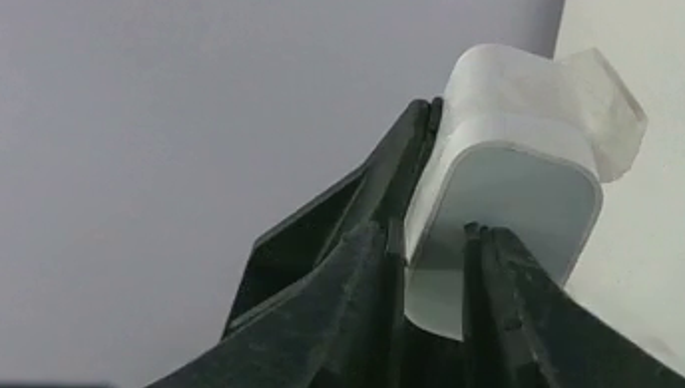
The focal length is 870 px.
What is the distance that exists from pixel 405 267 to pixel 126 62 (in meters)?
0.487

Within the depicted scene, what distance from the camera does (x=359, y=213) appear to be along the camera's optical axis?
191 millimetres

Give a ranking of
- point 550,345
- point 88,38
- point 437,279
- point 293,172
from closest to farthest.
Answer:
point 550,345 → point 437,279 → point 88,38 → point 293,172

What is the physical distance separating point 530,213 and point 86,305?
0.575m

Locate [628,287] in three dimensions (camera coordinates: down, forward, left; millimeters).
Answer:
(62, 555, -188)

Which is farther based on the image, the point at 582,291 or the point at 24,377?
the point at 24,377

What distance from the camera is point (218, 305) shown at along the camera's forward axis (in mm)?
698

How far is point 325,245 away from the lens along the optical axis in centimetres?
21.5

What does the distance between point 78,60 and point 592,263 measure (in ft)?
1.232

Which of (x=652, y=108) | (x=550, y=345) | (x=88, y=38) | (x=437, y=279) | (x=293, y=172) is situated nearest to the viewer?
(x=550, y=345)

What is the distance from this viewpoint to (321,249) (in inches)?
8.53

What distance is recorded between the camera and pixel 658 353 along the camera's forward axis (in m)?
0.526

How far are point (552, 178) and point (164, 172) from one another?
526 mm

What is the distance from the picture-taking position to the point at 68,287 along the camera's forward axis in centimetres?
66.0

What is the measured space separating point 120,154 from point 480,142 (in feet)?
1.701

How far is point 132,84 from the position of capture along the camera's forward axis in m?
0.607

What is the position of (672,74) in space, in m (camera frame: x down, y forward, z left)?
(-0.073, 0.507, -0.202)

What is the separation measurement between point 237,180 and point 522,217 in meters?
0.524

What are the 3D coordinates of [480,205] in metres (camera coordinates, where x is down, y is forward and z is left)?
(0.002, 0.144, -0.024)

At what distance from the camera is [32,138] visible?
607 mm

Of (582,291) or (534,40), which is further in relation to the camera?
(534,40)

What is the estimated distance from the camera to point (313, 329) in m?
0.096

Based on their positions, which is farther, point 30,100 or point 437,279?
point 30,100
